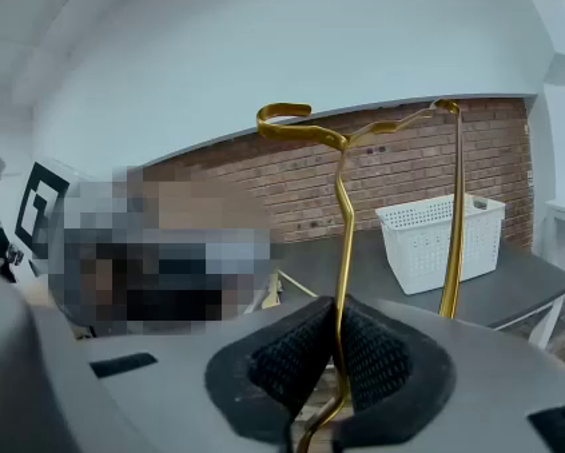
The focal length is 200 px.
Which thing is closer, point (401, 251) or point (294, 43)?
point (401, 251)

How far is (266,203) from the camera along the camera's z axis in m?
1.220

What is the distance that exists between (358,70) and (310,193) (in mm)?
704

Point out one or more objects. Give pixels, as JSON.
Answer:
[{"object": "gold wire", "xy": [347, 235]}]

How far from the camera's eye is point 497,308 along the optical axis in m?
0.305

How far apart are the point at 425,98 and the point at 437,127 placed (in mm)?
205

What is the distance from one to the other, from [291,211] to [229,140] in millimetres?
573

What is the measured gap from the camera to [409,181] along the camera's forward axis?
3.090 feet

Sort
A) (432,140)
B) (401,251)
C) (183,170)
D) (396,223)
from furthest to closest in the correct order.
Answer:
(183,170) → (432,140) → (396,223) → (401,251)

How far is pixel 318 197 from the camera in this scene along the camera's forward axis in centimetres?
111.8

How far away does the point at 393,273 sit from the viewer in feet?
2.049

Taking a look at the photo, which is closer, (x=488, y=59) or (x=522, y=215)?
(x=488, y=59)

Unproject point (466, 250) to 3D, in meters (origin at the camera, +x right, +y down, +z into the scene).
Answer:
(0.488, 0.086, 0.407)

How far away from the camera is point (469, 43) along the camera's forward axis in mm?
495

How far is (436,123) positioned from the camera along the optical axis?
0.802 meters

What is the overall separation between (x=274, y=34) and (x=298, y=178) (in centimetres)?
81.8

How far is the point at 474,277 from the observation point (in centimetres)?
42.8

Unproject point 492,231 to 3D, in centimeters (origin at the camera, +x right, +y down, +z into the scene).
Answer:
(56.3, 3.9, 37.0)
